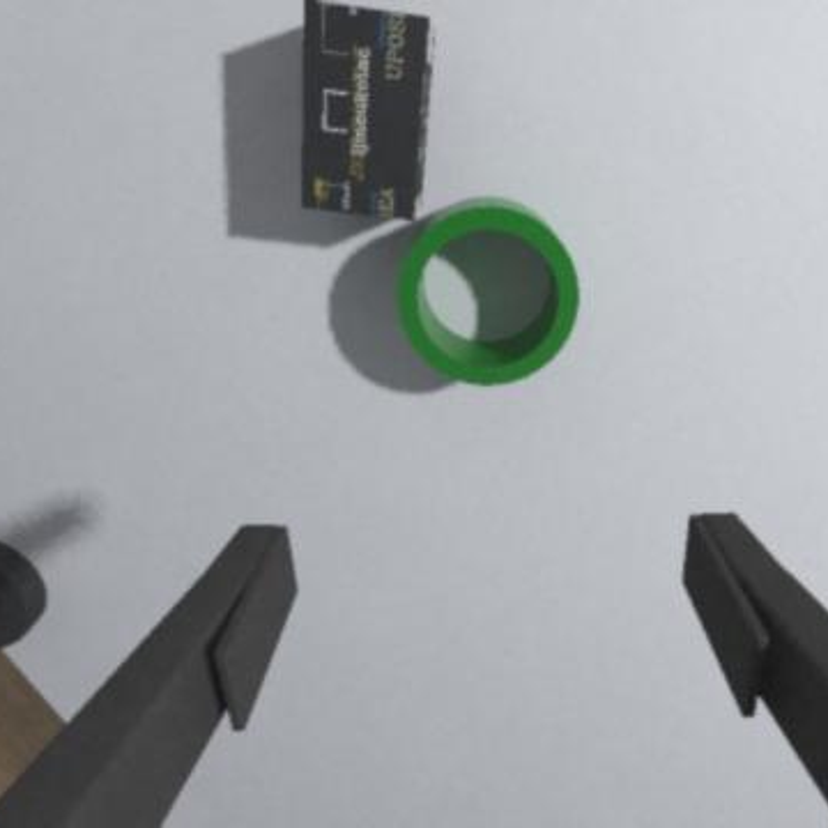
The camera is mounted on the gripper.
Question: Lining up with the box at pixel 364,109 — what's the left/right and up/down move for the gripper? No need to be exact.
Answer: 0.06 m to the left, 0.10 m up

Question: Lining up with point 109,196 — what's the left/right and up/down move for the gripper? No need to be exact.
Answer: 0.21 m to the left, 0.05 m up

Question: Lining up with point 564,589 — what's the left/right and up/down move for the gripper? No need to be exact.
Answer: 0.06 m to the right, 0.23 m down

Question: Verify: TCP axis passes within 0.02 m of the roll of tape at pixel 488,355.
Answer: no

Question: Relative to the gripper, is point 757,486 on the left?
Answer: no

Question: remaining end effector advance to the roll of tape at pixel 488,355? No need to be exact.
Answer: around 0.25 m

